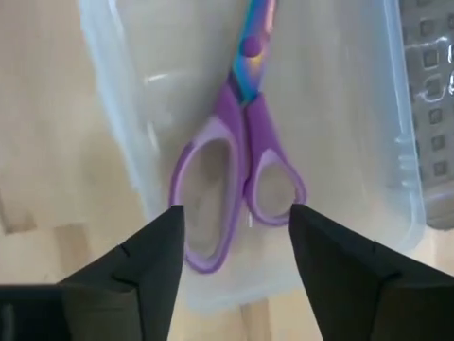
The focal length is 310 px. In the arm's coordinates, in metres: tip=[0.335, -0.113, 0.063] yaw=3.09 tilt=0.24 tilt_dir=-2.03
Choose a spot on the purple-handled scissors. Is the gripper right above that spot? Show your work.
Purple-handled scissors: pixel (239, 162)
Going straight down, the gripper lands at: (222, 186)
Error right in the picture ≈ 0.009 m
Error up in the picture ≈ 0.014 m
Picture right, in the arm's axes = (cos(yaw), sin(yaw)) = (cos(3.09), sin(3.09)) = (-0.999, 0.052)
Picture up, in the arm's axes = (-sin(yaw), cos(yaw)) = (-0.052, -0.999)
Move = error right × picture right + error up × picture up = 0.009 × (-0.999, 0.052) + 0.014 × (-0.052, -0.999) = (-0.010, -0.014) m
Target = tip + move = (0.335, -0.113) + (-0.010, -0.014) = (0.325, -0.127) m
Distance to move = √((-0.010)² + (-0.014)²) = 0.017 m
Lined up (within 0.02 m)? 0.017 < 0.02, so yes
